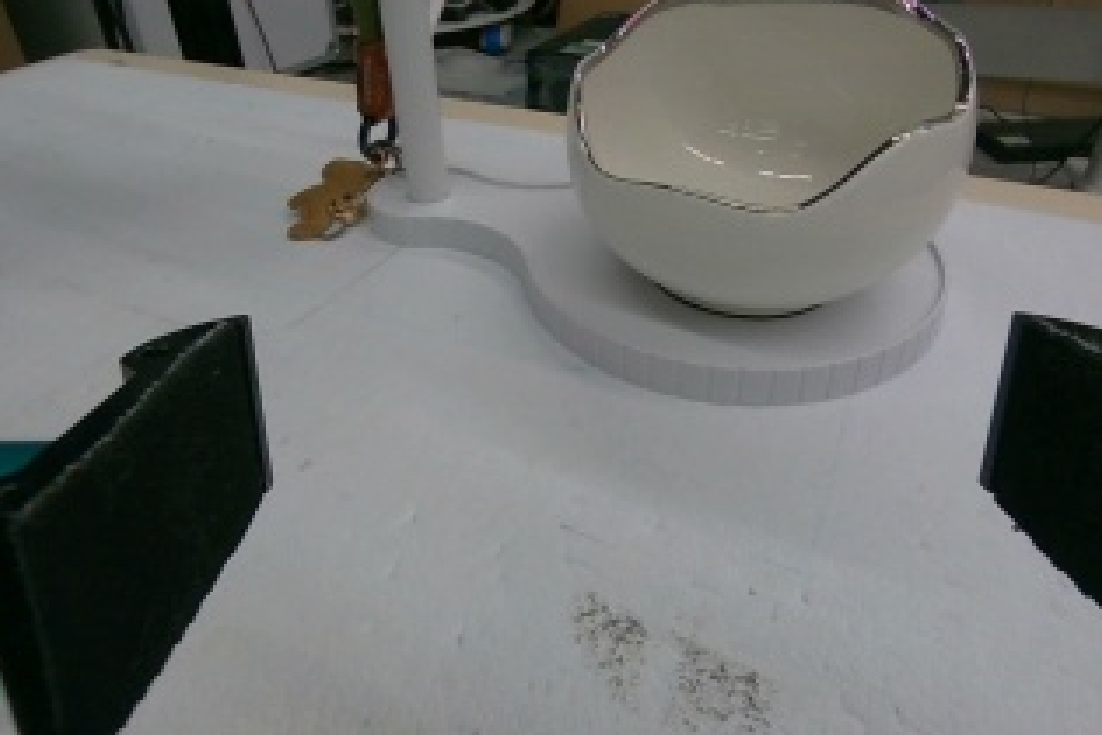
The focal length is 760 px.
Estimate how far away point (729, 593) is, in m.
0.196
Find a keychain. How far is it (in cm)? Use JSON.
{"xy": [330, 201], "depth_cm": 37.1}
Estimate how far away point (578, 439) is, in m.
0.245
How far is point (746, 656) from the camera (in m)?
0.182
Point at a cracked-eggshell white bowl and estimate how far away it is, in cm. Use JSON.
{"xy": [771, 141], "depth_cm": 30.8}
